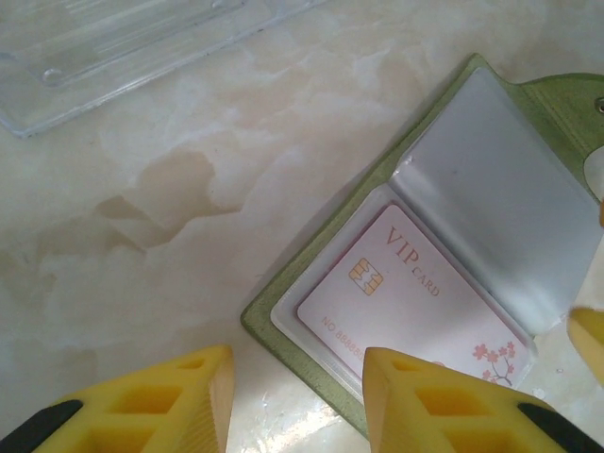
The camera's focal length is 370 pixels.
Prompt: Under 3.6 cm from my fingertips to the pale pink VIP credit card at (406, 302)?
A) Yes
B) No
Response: B

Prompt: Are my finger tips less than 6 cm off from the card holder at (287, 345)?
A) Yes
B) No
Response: A

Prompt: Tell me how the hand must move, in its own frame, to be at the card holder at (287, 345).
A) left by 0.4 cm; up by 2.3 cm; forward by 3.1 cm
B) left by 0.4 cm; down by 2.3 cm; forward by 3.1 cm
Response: B

